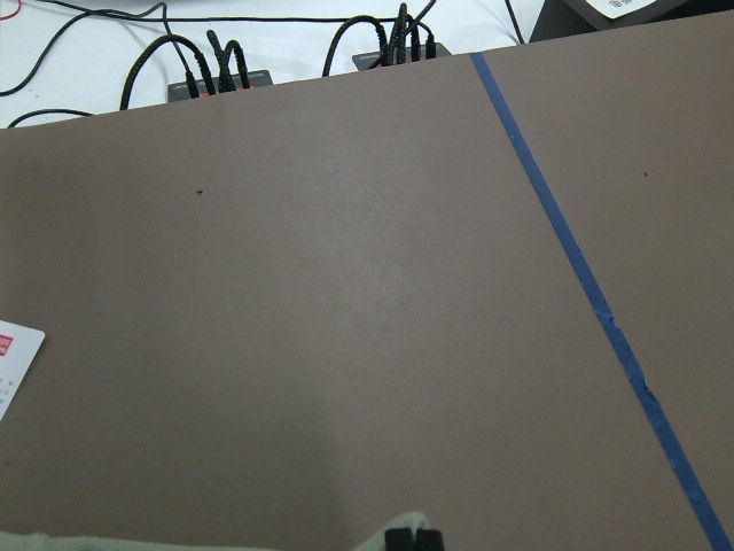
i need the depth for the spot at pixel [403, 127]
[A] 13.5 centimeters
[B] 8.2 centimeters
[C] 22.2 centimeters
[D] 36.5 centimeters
[D] 36.5 centimeters
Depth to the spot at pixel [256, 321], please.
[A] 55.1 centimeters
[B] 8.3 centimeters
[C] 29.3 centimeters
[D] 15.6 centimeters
[C] 29.3 centimeters
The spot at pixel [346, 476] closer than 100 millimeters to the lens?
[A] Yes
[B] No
[B] No
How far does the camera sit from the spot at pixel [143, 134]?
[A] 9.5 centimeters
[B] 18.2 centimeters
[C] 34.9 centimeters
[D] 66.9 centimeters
[C] 34.9 centimeters
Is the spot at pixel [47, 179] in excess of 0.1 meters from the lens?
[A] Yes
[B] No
[A] Yes
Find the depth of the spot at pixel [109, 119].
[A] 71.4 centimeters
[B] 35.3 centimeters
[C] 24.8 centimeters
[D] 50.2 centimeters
[B] 35.3 centimeters
